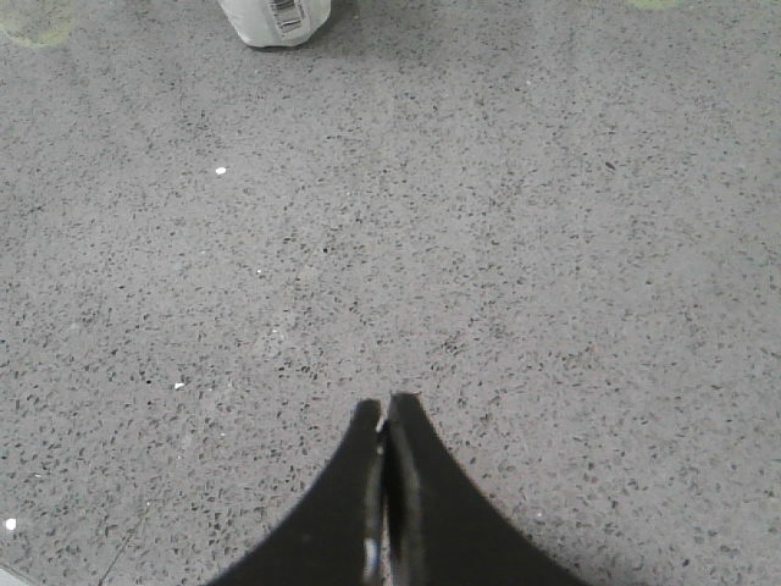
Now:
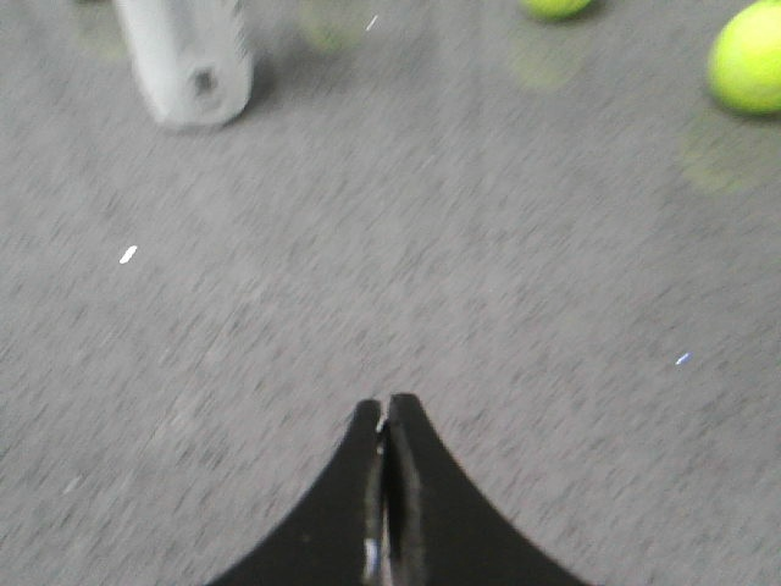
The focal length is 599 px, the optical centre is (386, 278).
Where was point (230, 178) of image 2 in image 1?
[319, 97]
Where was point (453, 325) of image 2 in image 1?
[555, 254]
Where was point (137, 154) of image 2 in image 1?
[225, 69]
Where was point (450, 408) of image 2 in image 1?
[553, 337]
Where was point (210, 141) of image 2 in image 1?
[298, 58]
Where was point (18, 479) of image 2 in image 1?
[127, 377]
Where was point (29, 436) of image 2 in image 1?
[136, 338]
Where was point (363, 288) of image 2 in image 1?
[459, 213]
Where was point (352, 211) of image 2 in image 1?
[446, 134]
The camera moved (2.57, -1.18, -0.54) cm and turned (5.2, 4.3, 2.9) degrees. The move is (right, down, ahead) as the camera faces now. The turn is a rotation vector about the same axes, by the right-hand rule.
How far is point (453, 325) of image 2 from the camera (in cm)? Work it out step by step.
Match in image 1: (555, 254)
Lens distortion: small
With the camera's turn undone = (555, 254) rotated by (-5.2, -4.3, -2.9) degrees = (507, 301)
Parallax in x = 507 - 453 = 54 px
Pixels from centre = 507 - 386 = 121 px
Depth = (focal length * move right - pixels from centre * move ahead) / parallax = (599 * 2.57 - 121 * (-0.54)) / 54 = (1539.43 - (-65.34)) / 54 = 1604.77 / 54 = 29.7 cm
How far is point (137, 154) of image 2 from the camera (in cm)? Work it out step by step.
Match in image 1: (225, 69)
Lens distortion: small
With the camera's turn undone = (225, 69) rotated by (-5.2, -4.3, -2.9) degrees = (172, 134)
Parallax in x = 172 - 137 = 35 px
Pixels from centre = 172 - 386 = -214 px
Depth = (focal length * move right - pixels from centre * move ahead) / parallax = (599 * 2.57 - (-214) * (-0.54)) / 35 = (1539.43 - 115.56) / 35 = 1423.87 / 35 = 40.7 cm
